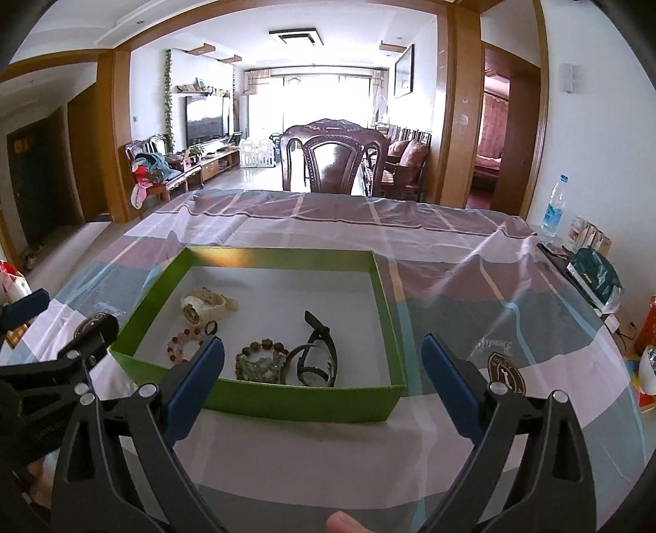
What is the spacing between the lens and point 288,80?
4588mm

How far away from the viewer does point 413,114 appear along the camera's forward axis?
9.517 feet

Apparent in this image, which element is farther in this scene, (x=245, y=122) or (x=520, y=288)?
(x=245, y=122)

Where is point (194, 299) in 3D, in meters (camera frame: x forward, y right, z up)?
(0.291, -0.166, -0.042)

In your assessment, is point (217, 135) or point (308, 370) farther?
point (217, 135)

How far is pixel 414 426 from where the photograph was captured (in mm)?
197

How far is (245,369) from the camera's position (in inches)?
9.69

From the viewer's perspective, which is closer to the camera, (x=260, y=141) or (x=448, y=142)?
(x=448, y=142)

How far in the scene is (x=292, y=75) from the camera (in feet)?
14.868

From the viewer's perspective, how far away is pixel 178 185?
2930 millimetres

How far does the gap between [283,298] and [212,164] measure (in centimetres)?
417.8

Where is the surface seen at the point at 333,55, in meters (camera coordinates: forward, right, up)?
(3.854, 0.187, 4.362)

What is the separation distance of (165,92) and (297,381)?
430.6 centimetres

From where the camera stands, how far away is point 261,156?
14.715ft

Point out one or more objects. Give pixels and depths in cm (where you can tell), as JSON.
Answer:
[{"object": "green packet", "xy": [595, 275]}, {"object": "cream watch", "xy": [203, 306], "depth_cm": 29.2}, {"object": "dark bead bracelet", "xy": [260, 361]}, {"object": "water bottle", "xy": [554, 207]}]

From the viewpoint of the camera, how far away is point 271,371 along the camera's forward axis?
0.253 m

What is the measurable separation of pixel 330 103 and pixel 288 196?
17.678 ft

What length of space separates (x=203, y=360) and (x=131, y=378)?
217mm
